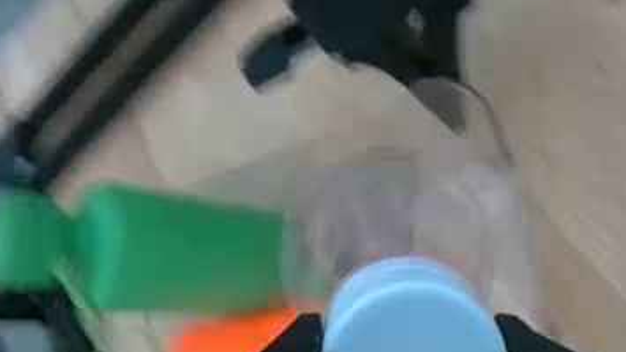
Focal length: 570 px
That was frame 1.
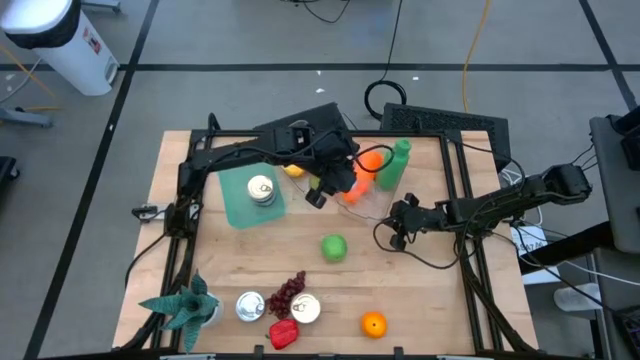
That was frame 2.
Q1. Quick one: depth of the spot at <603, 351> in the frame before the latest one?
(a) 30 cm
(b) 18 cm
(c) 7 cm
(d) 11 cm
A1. (a) 30 cm

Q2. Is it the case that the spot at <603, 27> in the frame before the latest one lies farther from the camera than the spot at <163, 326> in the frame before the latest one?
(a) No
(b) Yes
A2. (a) No

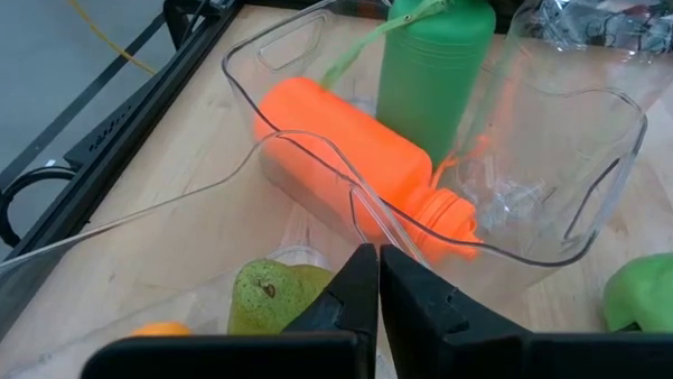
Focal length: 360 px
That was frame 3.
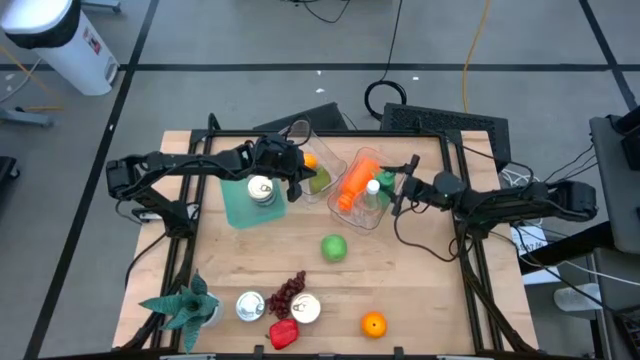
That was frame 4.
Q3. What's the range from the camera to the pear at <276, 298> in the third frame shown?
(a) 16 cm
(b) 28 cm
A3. (a) 16 cm

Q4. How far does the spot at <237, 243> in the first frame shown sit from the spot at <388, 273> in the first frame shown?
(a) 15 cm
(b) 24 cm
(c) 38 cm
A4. (b) 24 cm

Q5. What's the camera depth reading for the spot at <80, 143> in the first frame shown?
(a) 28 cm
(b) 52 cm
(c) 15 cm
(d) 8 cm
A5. (b) 52 cm

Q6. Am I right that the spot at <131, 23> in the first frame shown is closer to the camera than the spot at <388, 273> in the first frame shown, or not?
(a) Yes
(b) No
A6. (b) No

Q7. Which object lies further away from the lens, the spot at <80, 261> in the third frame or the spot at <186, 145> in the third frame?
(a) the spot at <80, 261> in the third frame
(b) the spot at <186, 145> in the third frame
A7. (b) the spot at <186, 145> in the third frame

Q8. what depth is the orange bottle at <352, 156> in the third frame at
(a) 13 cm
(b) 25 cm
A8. (b) 25 cm

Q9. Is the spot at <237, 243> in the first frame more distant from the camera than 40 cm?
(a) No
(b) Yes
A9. (a) No

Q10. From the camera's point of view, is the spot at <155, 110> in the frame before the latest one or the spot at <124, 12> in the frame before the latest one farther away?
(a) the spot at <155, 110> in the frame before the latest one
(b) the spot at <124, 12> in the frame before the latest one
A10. (b) the spot at <124, 12> in the frame before the latest one

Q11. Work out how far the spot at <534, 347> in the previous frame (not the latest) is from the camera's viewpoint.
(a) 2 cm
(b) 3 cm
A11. (b) 3 cm

